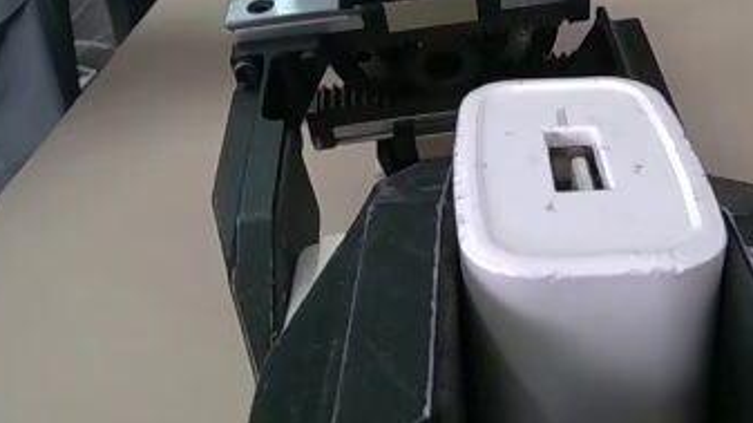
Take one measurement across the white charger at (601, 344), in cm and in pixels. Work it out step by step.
Actual size ≈ 2.0 cm
Edges: (472, 344), (711, 344)
Size in pixels = 711 - 472 = 239 px
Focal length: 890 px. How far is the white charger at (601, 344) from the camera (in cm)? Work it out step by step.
Depth = focal length * actual size / size in pixels = 890 * 2.0 / 239 = 7.4 cm
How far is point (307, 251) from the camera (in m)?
0.159
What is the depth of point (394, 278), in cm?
7.0
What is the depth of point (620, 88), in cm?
9.4
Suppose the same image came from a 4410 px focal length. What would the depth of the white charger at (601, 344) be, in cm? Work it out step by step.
Depth = focal length * actual size / size in pixels = 4410 * 2.0 / 239 = 36.9 cm
